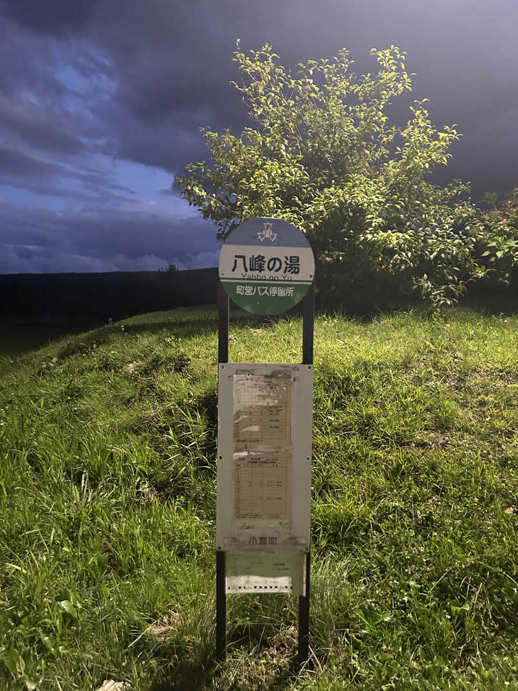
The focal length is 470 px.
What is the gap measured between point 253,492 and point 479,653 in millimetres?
1547

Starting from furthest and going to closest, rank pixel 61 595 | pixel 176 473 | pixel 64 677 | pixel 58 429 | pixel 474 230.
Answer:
pixel 474 230
pixel 58 429
pixel 176 473
pixel 61 595
pixel 64 677

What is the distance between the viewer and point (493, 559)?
118 inches

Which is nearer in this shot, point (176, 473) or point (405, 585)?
point (405, 585)

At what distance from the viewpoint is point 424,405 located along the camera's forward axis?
456 cm

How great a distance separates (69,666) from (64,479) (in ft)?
6.13

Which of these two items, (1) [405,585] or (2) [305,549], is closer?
(2) [305,549]

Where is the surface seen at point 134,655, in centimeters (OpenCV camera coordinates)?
(-69, 171, 258)

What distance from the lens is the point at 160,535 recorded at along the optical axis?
3293 millimetres

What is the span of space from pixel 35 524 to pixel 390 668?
2556 millimetres

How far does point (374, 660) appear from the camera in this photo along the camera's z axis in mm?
2494

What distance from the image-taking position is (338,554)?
3.22 meters

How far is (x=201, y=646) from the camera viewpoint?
255 cm

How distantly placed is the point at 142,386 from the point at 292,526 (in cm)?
378

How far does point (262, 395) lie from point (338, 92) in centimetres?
993

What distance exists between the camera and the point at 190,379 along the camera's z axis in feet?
18.0

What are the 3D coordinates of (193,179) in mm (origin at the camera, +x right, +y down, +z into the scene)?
(-1350, -3405, 9578)

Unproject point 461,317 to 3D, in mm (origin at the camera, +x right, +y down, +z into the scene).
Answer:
(3328, -457, 7645)

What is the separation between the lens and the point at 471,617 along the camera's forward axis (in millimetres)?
2713

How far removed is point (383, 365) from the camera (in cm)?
527

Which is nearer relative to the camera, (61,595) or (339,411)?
(61,595)

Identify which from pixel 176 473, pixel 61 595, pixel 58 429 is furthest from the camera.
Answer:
pixel 58 429

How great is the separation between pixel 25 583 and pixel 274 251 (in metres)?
2.48
